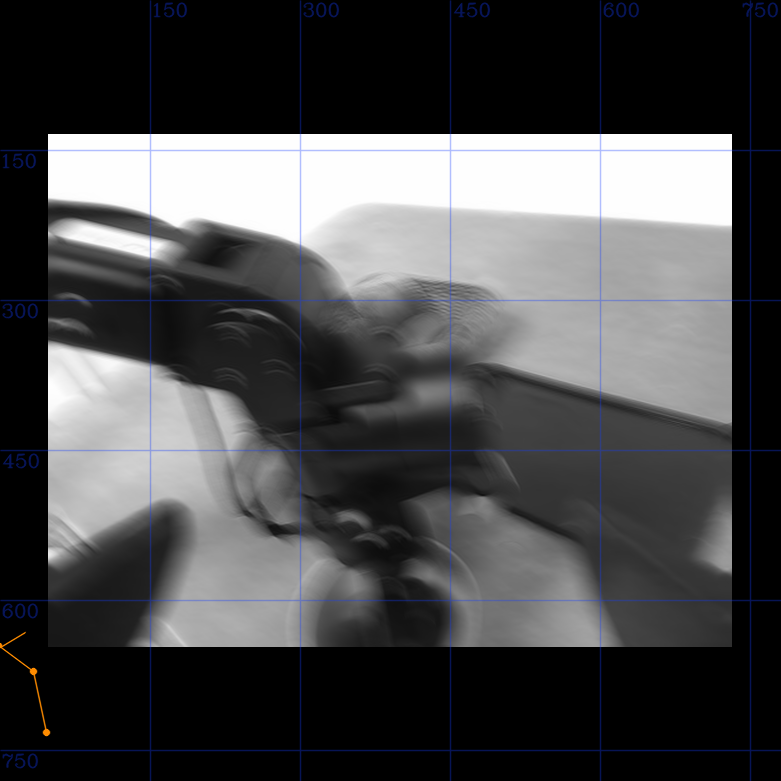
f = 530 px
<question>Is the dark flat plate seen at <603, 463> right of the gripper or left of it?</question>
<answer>right</answer>
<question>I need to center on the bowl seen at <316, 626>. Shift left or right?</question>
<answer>left</answer>
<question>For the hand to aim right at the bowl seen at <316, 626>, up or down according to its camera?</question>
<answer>down</answer>
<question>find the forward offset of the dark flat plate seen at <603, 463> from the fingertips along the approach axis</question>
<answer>31.2 centimeters</answer>
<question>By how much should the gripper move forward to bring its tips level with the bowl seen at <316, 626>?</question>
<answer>19.1 centimeters</answer>
